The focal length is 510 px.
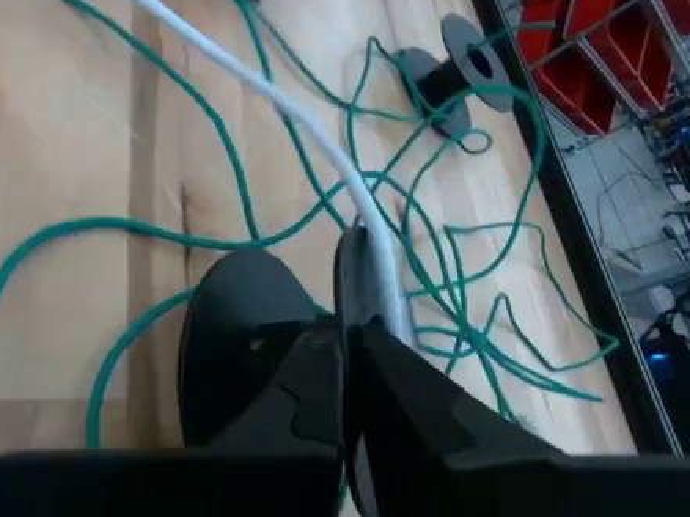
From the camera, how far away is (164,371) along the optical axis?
12.1 centimetres

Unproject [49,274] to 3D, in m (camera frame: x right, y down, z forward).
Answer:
(-0.066, 0.004, 0.108)

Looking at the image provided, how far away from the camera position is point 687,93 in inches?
130.06

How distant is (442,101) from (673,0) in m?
3.054

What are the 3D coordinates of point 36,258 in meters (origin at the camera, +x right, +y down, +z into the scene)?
(-0.069, 0.000, 0.108)

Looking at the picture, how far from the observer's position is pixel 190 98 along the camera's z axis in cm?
16.2

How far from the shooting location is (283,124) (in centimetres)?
19.3

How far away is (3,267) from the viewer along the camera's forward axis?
0.102 meters

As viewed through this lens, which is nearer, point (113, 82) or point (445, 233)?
point (113, 82)

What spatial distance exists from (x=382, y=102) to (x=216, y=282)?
0.519 ft

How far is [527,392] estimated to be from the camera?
257mm

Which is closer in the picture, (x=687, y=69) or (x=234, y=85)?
(x=234, y=85)

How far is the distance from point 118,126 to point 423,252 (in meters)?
0.142

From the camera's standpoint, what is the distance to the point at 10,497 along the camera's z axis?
0.109 feet

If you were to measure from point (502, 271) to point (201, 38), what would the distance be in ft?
0.656

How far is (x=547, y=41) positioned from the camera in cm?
285.7

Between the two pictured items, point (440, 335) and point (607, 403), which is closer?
point (440, 335)
